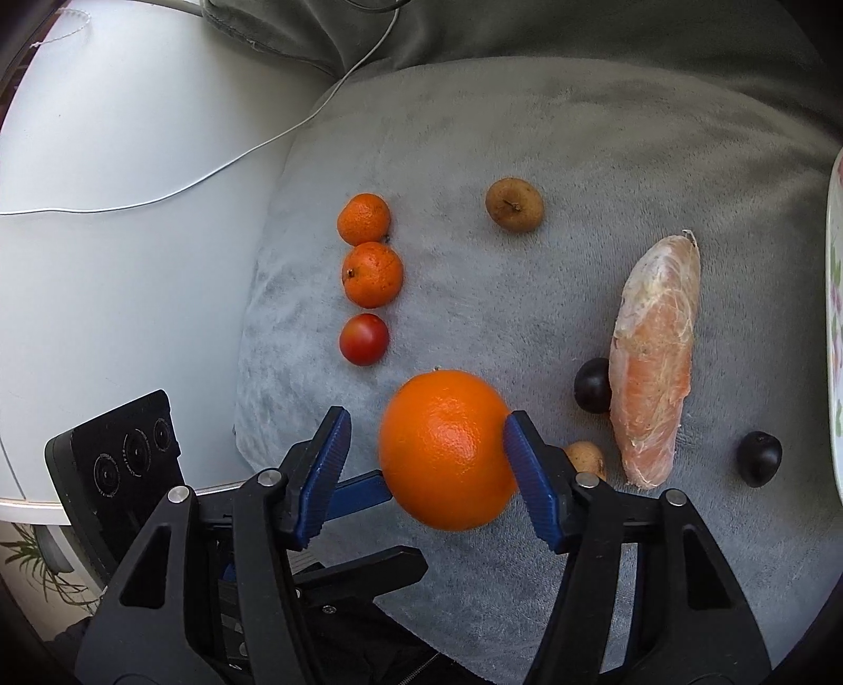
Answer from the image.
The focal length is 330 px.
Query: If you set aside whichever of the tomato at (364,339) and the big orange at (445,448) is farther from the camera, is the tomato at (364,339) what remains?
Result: no
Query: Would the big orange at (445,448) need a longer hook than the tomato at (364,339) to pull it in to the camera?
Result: no
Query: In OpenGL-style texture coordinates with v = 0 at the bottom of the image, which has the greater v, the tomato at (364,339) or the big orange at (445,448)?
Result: the tomato
